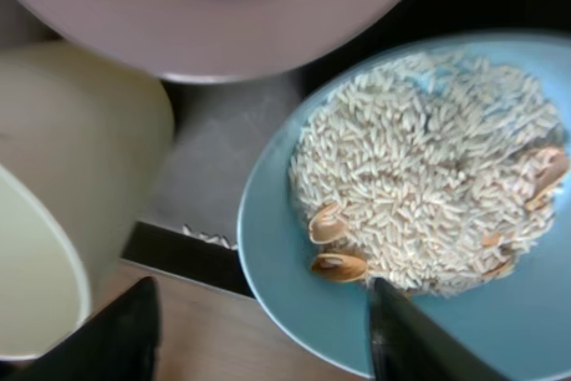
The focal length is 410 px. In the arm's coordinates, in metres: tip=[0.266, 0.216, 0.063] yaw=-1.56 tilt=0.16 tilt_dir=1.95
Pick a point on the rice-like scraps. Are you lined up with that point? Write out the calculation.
Rice-like scraps: at (426, 167)
Where the gripper would land: (284, 180)
Gap right in the picture: about 0.051 m
Gap up in the picture: about 0.004 m
Picture right, in the arm's axes = (cos(yaw), sin(yaw)) = (cos(-1.56), sin(-1.56)) = (0.011, -1.000)
Picture up, in the arm's axes = (-sin(yaw), cos(yaw)) = (1.000, 0.011)
Move = gap right * picture right + gap up * picture up = 0.051 * (0.011, -1.000) + 0.004 * (1.000, 0.011) = (0.005, -0.051) m
Goal = tip + move = (0.266, 0.216) + (0.005, -0.051) = (0.271, 0.165) m
Distance to move = sqrt(0.005^2 + (-0.051)^2) = 0.051 m
Lined up (within 0.02 m)? 0.051 >= 0.02, so no
